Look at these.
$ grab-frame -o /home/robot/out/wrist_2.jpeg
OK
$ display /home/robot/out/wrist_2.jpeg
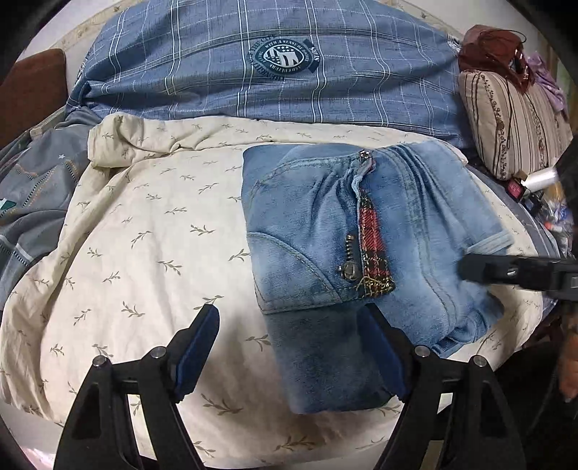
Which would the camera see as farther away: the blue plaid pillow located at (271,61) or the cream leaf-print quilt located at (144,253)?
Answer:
The blue plaid pillow
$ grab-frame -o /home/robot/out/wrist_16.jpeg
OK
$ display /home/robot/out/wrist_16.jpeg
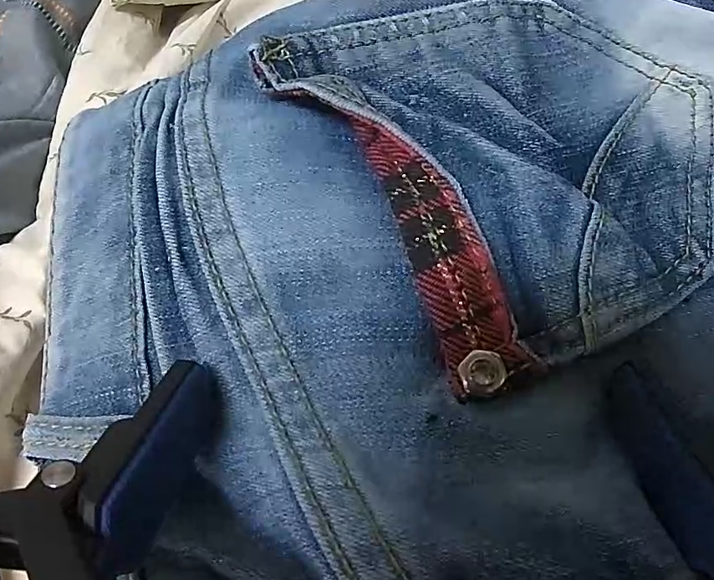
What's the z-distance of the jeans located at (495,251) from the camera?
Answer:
0.110 meters
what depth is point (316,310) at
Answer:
0.105 meters
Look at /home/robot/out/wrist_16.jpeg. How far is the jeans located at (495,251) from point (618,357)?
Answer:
0.038 meters
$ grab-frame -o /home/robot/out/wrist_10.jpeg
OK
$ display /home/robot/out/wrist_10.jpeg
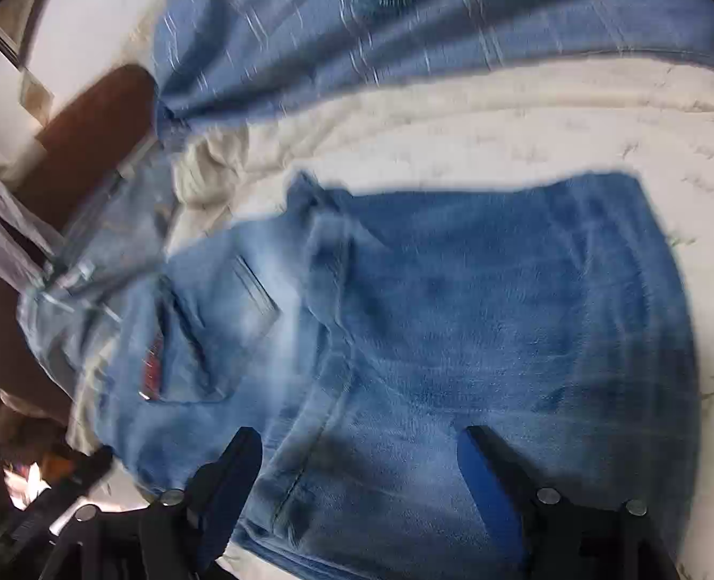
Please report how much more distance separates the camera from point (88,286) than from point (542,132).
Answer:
0.168 meters
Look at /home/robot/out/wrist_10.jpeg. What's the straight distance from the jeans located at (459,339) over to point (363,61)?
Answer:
0.380 meters
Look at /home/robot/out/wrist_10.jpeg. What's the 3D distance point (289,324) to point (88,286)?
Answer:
0.385 meters
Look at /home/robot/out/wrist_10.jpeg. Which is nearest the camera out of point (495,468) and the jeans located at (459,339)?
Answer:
Point (495,468)
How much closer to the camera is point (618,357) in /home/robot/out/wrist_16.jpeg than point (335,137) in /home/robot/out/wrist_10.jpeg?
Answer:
0.262 meters
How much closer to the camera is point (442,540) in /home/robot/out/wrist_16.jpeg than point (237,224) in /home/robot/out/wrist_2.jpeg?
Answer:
0.124 meters
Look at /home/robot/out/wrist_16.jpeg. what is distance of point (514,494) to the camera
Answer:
0.089 meters
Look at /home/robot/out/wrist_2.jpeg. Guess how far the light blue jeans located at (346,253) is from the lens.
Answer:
0.129 meters
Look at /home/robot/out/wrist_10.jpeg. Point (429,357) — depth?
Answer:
0.124 meters
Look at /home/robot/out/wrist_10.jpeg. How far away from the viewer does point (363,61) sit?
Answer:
0.340 meters
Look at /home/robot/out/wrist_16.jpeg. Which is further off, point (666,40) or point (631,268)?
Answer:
Point (666,40)
